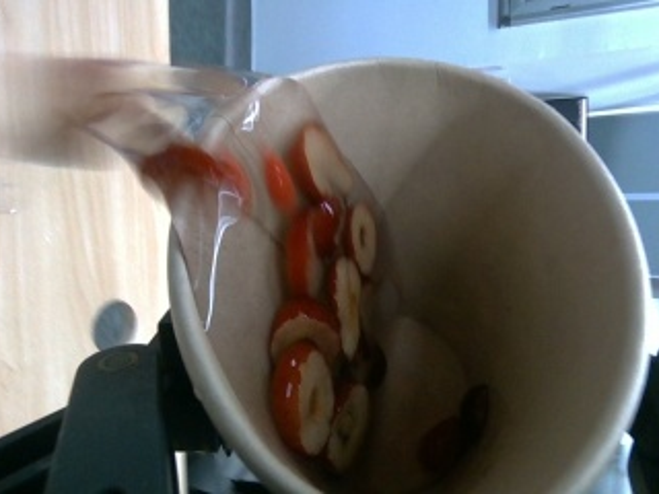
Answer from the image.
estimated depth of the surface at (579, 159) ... 3.3 inches
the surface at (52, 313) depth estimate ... 14.3 inches
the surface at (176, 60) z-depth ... 52.4 inches
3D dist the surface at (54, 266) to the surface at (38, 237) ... 1.0 inches
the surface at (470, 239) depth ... 4.7 inches
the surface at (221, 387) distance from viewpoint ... 2.5 inches
